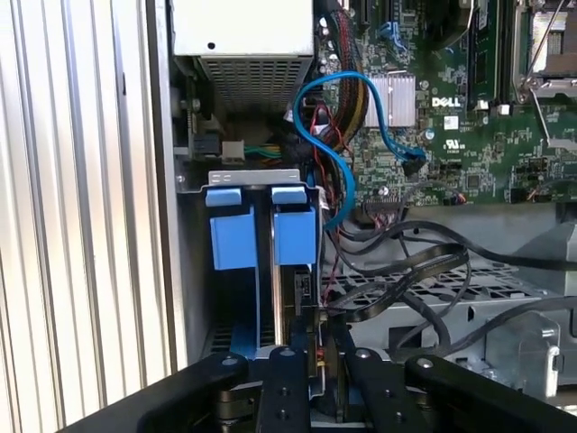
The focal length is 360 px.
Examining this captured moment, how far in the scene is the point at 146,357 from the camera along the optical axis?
332 millimetres

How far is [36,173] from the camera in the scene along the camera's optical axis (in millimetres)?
306

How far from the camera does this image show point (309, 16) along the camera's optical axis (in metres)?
0.16

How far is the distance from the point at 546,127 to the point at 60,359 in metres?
0.50

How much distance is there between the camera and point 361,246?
332mm

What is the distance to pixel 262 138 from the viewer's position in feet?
0.97

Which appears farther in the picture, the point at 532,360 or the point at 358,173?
the point at 358,173

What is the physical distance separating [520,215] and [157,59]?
352 millimetres

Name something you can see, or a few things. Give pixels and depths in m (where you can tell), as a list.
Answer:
- blue cable (339, 160)
- disk (278, 307): 0.187 m
- motherboard (468, 108): 0.318 m

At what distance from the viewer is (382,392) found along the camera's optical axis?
85 mm

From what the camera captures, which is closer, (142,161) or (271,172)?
(271,172)

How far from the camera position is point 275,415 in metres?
0.08

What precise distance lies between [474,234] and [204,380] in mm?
325

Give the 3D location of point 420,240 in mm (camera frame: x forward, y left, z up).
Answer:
(338, -126, -18)

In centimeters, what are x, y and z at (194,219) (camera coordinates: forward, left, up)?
(18.9, 4.9, 0.1)

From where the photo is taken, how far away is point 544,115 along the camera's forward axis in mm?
327

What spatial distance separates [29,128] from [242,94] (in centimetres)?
20.7

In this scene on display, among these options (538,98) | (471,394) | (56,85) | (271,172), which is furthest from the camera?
(538,98)
